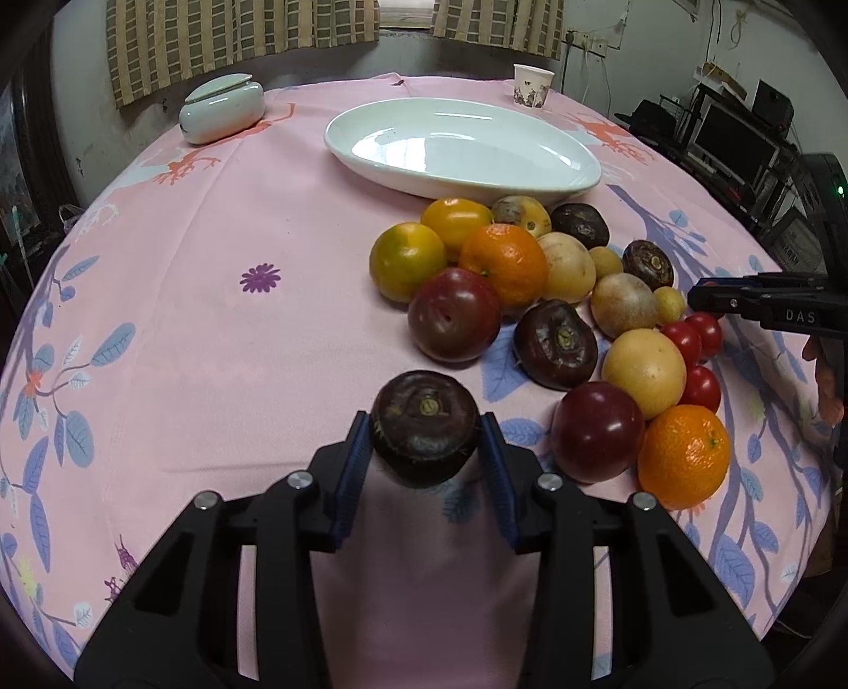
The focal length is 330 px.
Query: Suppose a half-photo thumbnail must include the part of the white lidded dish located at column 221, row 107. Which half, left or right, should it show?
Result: left
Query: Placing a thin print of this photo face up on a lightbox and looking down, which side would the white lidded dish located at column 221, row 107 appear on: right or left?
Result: left
